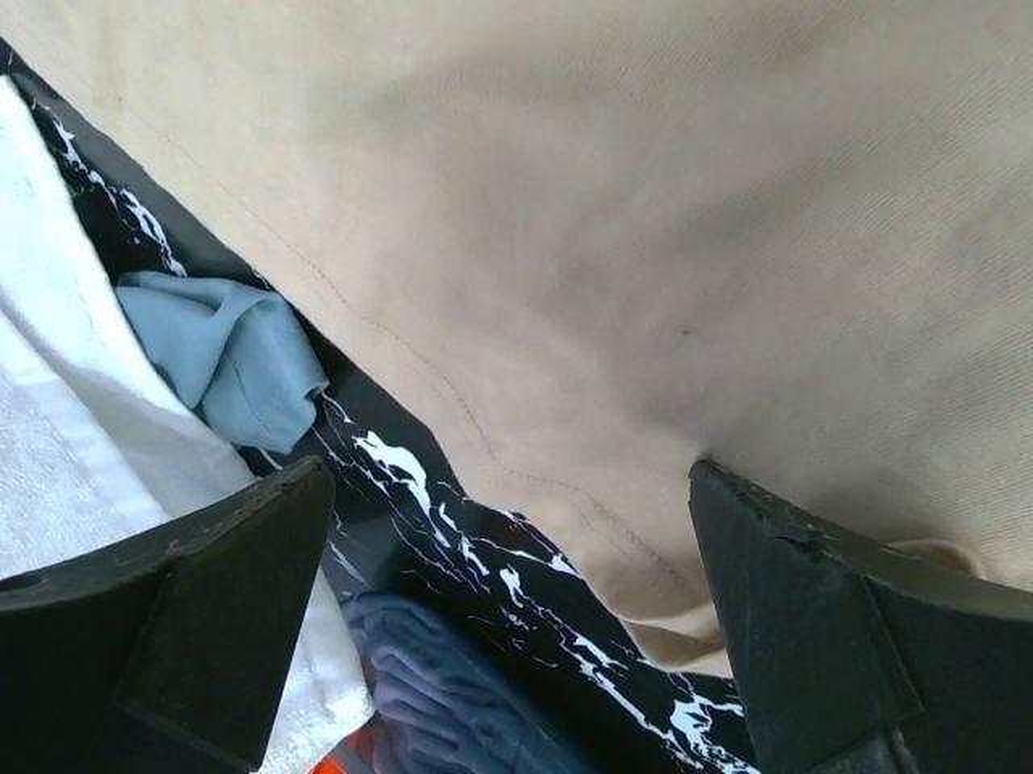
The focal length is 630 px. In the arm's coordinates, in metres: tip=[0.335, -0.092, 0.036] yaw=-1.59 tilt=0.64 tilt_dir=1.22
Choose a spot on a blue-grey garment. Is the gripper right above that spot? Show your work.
Blue-grey garment: pixel (260, 387)
Where the gripper would land: (563, 422)
Offset right in the image ~ -0.143 m
Offset up in the image ~ -0.054 m (measured in the arm's xy plane; from this camera angle, the point appears above the landing spot)
Image right, in the arm's axes = (cos(yaw), sin(yaw)) = (cos(-1.59), sin(-1.59)) = (-0.019, -1.000)
Image up, in the arm's axes = (-sin(yaw), cos(yaw)) = (1.000, -0.019)
Move = offset right * image right + offset up * image up = -0.143 * (-0.019, -1.000) + (-0.054) * (1.000, -0.019) = (-0.051, 0.144) m
Goal = tip + move = (0.335, -0.092) + (-0.051, 0.144) = (0.284, 0.052) m
Distance to move = sqrt((-0.051)**2 + 0.144**2) = 0.153 m
Lined up (within 0.02 m)? 0.153 >= 0.02, so no
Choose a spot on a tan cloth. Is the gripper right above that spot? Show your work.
Tan cloth: pixel (630, 237)
Where the gripper would land: (563, 422)
Offset right in the image ~ 0.012 m
Offset up in the image ~ 0.054 m
Image right, in the arm's axes = (cos(yaw), sin(yaw)) = (cos(-1.59), sin(-1.59)) = (-0.019, -1.000)
Image up, in the arm's axes = (-sin(yaw), cos(yaw)) = (1.000, -0.019)
Move = offset right * image right + offset up * image up = 0.012 * (-0.019, -1.000) + 0.054 * (1.000, -0.019) = (0.054, -0.013) m
Goal = tip + move = (0.335, -0.092) + (0.054, -0.013) = (0.389, -0.105) m
Distance to move = sqrt(0.054**2 + (-0.013)**2) = 0.056 m
Lined up (within 0.02 m)? 0.056 >= 0.02, so no
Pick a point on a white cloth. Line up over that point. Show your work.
White cloth: pixel (105, 458)
Where the gripper would land: (563, 422)
Offset right in the image ~ -0.184 m
Offset up in the image ~ -0.077 m
Image right, in the arm's axes = (cos(yaw), sin(yaw)) = (cos(-1.59), sin(-1.59)) = (-0.019, -1.000)
Image up, in the arm's axes = (-sin(yaw), cos(yaw)) = (1.000, -0.019)
Move = offset right * image right + offset up * image up = -0.184 * (-0.019, -1.000) + (-0.077) * (1.000, -0.019) = (-0.074, 0.185) m
Goal = tip + move = (0.335, -0.092) + (-0.074, 0.185) = (0.261, 0.093) m
Distance to move = sqrt((-0.074)**2 + 0.185**2) = 0.199 m
Lined up before the move (within 0.02 m)? 0.199 >= 0.02, so no
